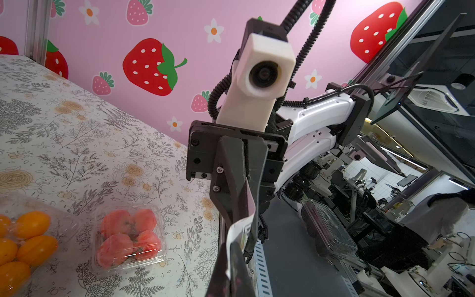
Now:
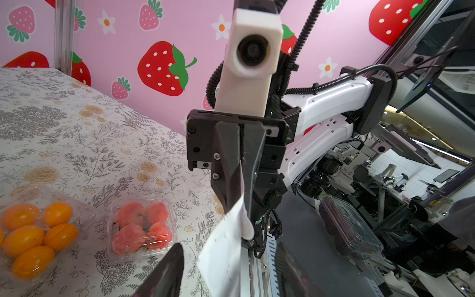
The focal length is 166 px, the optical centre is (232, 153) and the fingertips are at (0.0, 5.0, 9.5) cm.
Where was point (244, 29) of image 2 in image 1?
[260, 56]
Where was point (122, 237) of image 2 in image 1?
[108, 248]
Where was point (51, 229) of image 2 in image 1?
[26, 243]
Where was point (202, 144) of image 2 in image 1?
[203, 156]
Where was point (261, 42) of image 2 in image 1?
[273, 67]
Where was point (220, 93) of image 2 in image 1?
[225, 108]
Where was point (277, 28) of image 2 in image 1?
[290, 57]
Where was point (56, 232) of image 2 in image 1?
[32, 245]
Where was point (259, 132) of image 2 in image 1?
[262, 148]
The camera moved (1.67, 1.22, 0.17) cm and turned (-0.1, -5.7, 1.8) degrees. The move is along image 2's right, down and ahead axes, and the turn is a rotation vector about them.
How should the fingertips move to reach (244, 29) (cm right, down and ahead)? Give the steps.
Same point in image 1: (260, 56)
Lens distortion: small
Corrected for the turn = (260, 56) rotated by (0.1, 5.7, -1.8) degrees = (274, 52)
Parallax in x = 274 - 244 = 30 px
Pixels from centre = 274 - 232 = 42 px
Depth = (focal length * move right - pixels from centre * move ahead) / parallax = (166 * 1.67 - 42 * 0.17) / 30 = (277.22 - 7.14) / 30 = 270.08 / 30 = 9.0 cm
Right of the camera: about 0.7 cm
Down from the camera: about -6.3 cm
From the fingertips = (right, down, depth) - fingertips = (0.7, -6.3, 9.0) - (0.0, 5.0, 9.5) = (0.7, -11.3, -0.5) cm
Between the fingers? no
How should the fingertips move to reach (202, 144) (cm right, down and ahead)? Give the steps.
Same point in image 1: (203, 156)
Lens distortion: small
Corrected for the turn = (203, 156) rotated by (0.1, 5.7, -1.8) degrees = (220, 156)
Parallax in x = 220 - 202 = 18 px
Pixels from centre = 220 - 232 = -12 px
Depth = (focal length * move right - pixels from centre * move ahead) / parallax = (166 * 1.67 - (-12) * 0.17) / 18 = (277.22 - (-2.04)) / 18 = 279.26 / 18 = 15.5 cm
Right of the camera = (x - centre x) * depth / focal length = (202 - 232) * 15.5 / 166 = -2.8 cm
Down from the camera = (y - centre y) * depth / focal length = (144 - 153) * 15.5 / 166 = -0.8 cm
From the fingertips = (right, down, depth) - fingertips = (-2.8, -0.8, 15.5) - (0.0, 5.0, 9.5) = (-2.8, -5.8, 6.0) cm
Between the fingers? no
